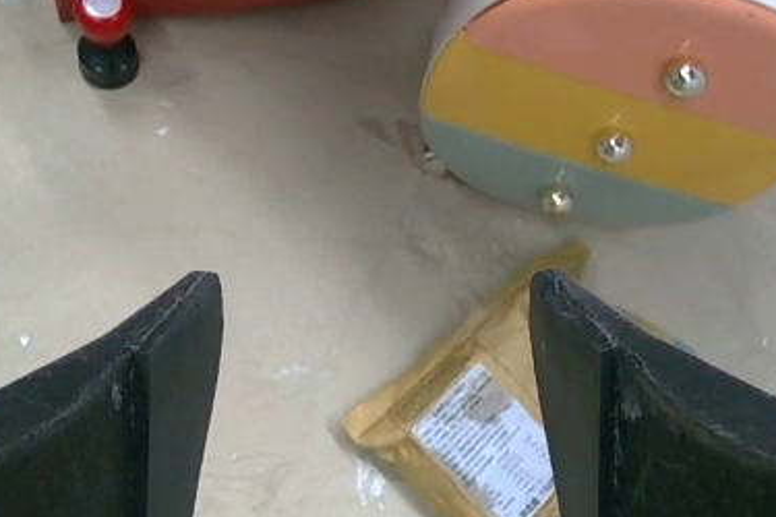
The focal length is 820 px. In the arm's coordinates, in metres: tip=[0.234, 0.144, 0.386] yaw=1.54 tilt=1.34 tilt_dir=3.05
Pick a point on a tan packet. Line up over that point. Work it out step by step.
Tan packet: at (454, 427)
Spot straight below the gripper: (241, 488)
Offset right in the image ~ 0.121 m
Offset up in the image ~ 0.034 m
Image right, in the arm's axes = (cos(yaw), sin(yaw)) = (cos(1.54), sin(1.54)) = (0.031, 1.000)
Image up, in the arm's axes = (-sin(yaw), cos(yaw)) = (-1.000, 0.031)
Move = offset right * image right + offset up * image up = 0.121 * (0.031, 1.000) + 0.034 * (-1.000, 0.031) = (-0.030, 0.122) m
Target = tip + move = (0.234, 0.144) + (-0.030, 0.122) = (0.204, 0.266) m
Length of the move = sqrt((-0.030)**2 + 0.122**2) = 0.126 m
Lined up to begin with (within 0.02 m)? 0.126 >= 0.02, so no
